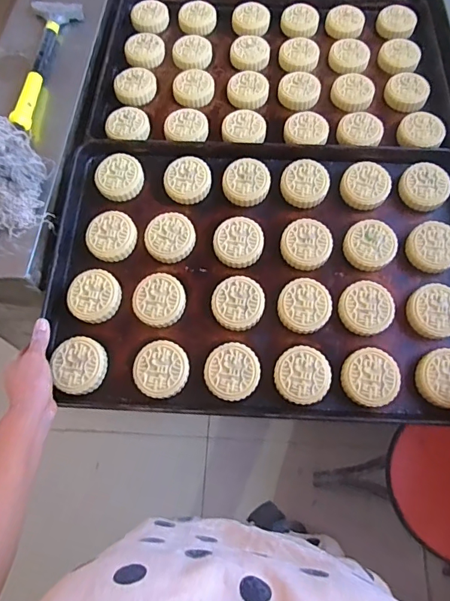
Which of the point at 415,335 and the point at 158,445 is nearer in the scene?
the point at 415,335

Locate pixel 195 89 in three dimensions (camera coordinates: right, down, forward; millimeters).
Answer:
(-50, -364, 740)

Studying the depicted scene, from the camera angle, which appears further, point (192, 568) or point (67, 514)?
point (67, 514)

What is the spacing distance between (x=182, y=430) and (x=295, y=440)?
345 mm

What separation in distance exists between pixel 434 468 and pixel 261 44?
86.3 cm

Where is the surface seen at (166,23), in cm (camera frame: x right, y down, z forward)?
(-11.4, -54.0, 82.6)

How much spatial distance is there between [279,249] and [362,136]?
23.9 cm

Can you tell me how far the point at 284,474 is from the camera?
1.35 m

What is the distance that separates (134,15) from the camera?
2.672ft

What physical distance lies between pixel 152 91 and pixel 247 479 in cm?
108.9

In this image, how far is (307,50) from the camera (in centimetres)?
76.9

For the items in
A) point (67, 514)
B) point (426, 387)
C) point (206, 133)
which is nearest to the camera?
point (426, 387)

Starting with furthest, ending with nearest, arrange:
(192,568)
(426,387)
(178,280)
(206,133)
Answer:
(206,133)
(178,280)
(426,387)
(192,568)

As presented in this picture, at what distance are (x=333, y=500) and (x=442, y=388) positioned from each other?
843 mm

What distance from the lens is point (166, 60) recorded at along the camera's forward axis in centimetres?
80.3

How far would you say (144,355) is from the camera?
23.27 inches

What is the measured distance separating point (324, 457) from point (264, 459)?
0.583 feet

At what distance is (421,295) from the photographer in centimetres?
59.8

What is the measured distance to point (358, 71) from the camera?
2.515ft

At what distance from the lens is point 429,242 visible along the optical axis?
2.026ft

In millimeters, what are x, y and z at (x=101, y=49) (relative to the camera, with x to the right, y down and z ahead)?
(-225, -457, 778)

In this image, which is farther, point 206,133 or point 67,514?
point 67,514

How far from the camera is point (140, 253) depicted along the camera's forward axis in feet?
2.15
